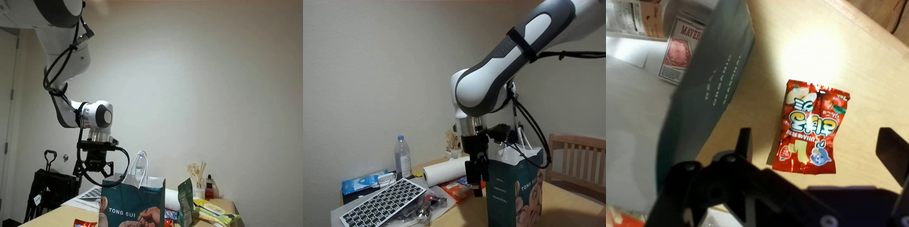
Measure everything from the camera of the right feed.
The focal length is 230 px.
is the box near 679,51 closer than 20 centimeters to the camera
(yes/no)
no

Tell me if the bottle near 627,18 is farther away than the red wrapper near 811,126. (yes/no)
no

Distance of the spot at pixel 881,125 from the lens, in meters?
0.380

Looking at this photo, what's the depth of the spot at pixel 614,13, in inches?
11.0

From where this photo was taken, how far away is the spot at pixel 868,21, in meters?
0.349

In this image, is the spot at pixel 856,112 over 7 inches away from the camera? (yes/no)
yes

